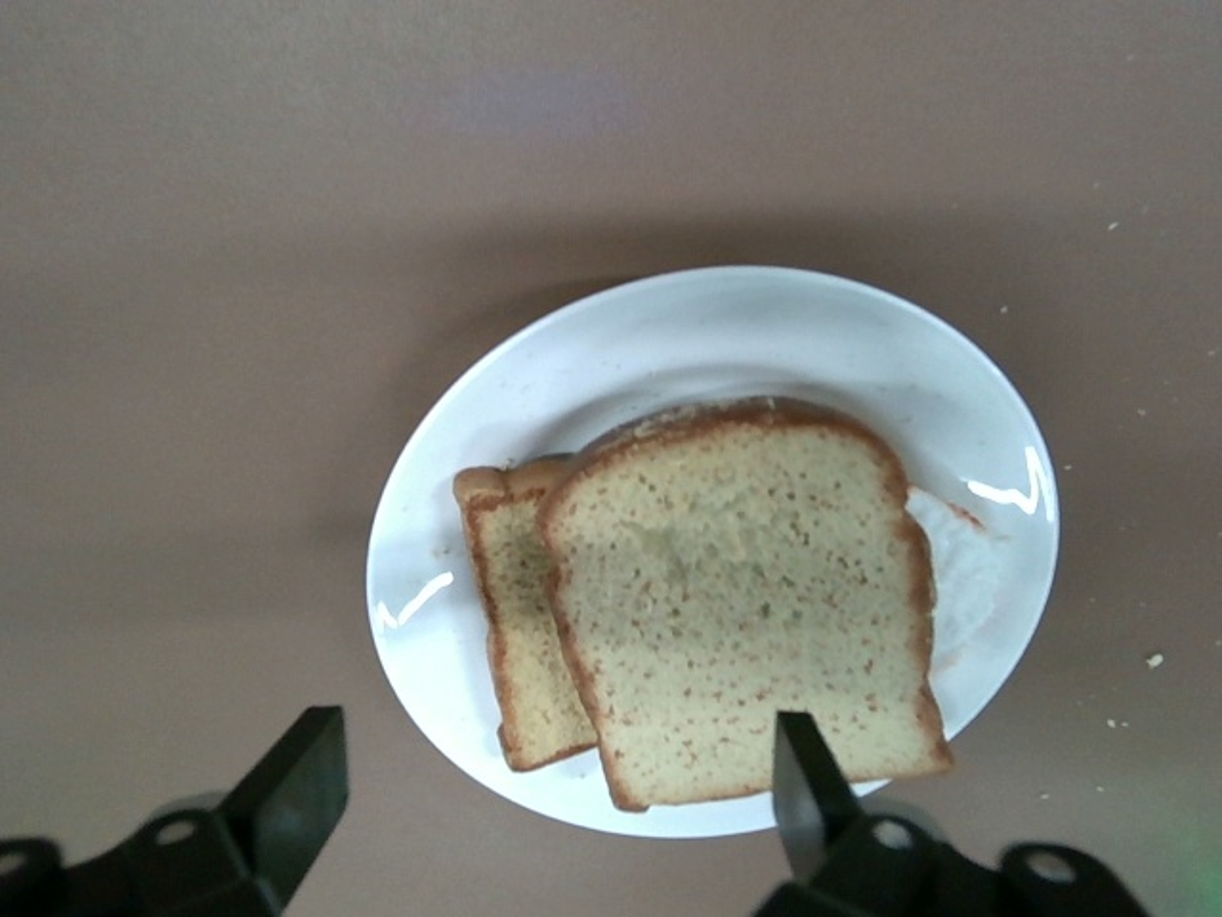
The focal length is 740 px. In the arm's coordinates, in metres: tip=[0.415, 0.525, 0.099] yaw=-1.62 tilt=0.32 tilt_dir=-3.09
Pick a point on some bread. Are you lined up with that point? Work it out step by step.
Bread: pixel (745, 574)
Where the gripper would land: (569, 594)
Error right in the image ≈ 0.050 m
Error up in the image ≈ 0.006 m
Image right, in the arm's axes = (cos(yaw), sin(yaw)) = (cos(-1.62), sin(-1.62)) = (-0.049, -0.999)
Image up, in the arm's axes = (-sin(yaw), cos(yaw)) = (0.999, -0.049)
Move = error right × image right + error up × image up = 0.050 × (-0.049, -0.999) + 0.006 × (0.999, -0.049) = (0.004, -0.050) m
New position = tip + move = (0.415, 0.525) + (0.004, -0.050) = (0.419, 0.475) m
Length of the move = √(0.004² + (-0.050)²) = 0.050 m
Lined up (within 0.02 m)? 0.050 ≥ 0.02, so no
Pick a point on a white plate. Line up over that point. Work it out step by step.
White plate: pixel (684, 335)
Where the gripper would land: (569, 594)
Error right in the image ≈ 0.035 m
Error up in the image ≈ 0.067 m
Image right, in the arm's axes = (cos(yaw), sin(yaw)) = (cos(-1.62), sin(-1.62)) = (-0.049, -0.999)
Image up, in the arm's axes = (-sin(yaw), cos(yaw)) = (0.999, -0.049)
Move = error right × image right + error up × image up = 0.035 × (-0.049, -0.999) + 0.067 × (0.999, -0.049) = (0.065, -0.038) m
New position = tip + move = (0.415, 0.525) + (0.065, -0.038) = (0.480, 0.487) m
Length of the move = √(0.065² + (-0.038)²) = 0.075 m
Lined up already (within 0.02 m)? 0.075 ≥ 0.02, so no
